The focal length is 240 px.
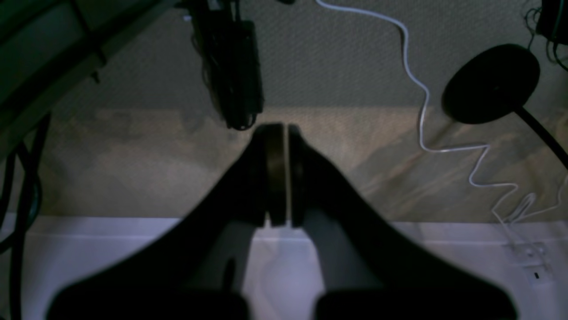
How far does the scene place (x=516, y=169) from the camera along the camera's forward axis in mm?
457
